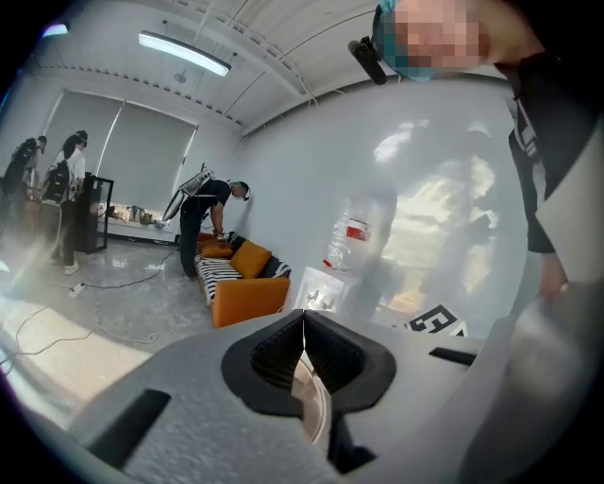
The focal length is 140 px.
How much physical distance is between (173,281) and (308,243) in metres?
1.774

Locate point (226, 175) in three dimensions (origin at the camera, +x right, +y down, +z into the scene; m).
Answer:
(-1.657, -1.465, 2.764)

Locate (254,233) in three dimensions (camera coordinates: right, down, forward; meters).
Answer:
(-0.653, -0.118, 1.930)

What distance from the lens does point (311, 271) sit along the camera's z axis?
828 mm

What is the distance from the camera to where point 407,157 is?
0.781m

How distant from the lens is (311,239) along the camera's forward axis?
1269 mm

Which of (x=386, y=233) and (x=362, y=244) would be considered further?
(x=386, y=233)

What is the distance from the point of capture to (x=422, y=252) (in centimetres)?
69.8

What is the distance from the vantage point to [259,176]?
2.071m

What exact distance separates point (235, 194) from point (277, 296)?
4.813 feet

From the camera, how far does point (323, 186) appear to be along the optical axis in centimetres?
125.0

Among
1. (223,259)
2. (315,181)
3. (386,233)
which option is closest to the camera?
(386,233)

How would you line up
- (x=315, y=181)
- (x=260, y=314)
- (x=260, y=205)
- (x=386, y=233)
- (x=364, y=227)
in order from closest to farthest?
1. (x=364, y=227)
2. (x=386, y=233)
3. (x=260, y=314)
4. (x=315, y=181)
5. (x=260, y=205)

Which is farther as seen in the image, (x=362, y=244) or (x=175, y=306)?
(x=175, y=306)

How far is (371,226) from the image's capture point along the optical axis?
2.544ft

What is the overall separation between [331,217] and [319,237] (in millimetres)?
201

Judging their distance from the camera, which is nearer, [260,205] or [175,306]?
[175,306]

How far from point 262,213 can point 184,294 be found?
139.7cm

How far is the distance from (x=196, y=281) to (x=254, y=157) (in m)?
2.264

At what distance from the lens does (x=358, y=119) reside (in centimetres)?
105.4

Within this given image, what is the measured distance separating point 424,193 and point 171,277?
8.988 feet

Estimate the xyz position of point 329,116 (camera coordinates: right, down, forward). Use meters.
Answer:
(0.327, -1.412, 1.283)

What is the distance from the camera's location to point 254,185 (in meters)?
2.127
